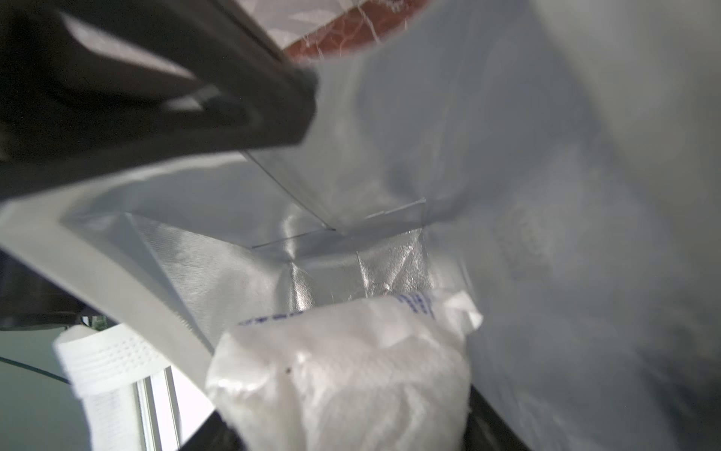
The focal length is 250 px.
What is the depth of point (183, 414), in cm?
29.9
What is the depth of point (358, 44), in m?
0.401
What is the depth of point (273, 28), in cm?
45.4
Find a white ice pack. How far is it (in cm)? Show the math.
Position in the image: (351, 374)
Endpoints: (208, 370), (469, 370)
Span in the image = 469 - 208 = 261 px
Real span ≈ 6.1 cm
Distance from the camera = focal length · real span / span in the image = 250 · 6.1 / 261 = 5.8 cm
